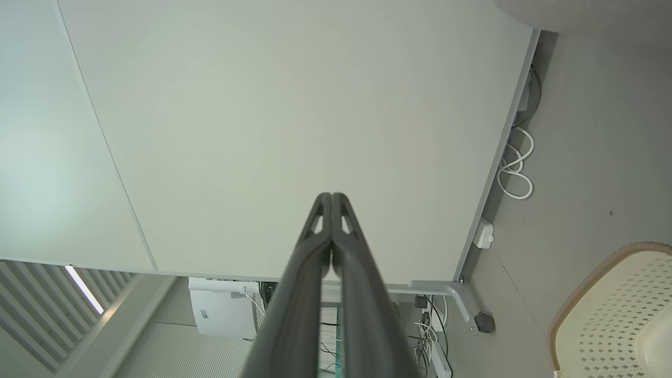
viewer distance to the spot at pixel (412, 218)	0.837m
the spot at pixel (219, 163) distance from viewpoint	0.758m
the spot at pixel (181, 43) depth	0.604m
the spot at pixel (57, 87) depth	0.653m
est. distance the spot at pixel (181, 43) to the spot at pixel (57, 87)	0.396m
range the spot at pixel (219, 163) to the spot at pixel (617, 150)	0.921m
